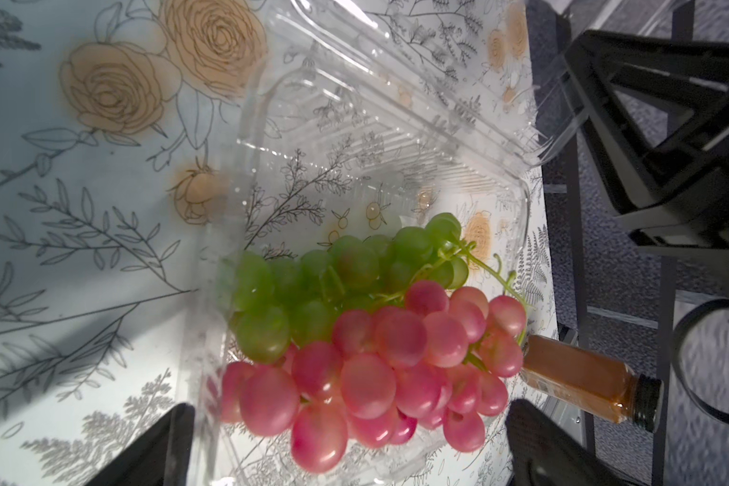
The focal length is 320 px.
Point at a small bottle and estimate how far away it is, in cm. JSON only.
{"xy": [575, 374], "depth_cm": 30.0}
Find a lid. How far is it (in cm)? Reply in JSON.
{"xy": [651, 386], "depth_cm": 26.6}
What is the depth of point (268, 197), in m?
0.140
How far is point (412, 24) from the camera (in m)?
0.188
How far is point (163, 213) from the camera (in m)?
0.115
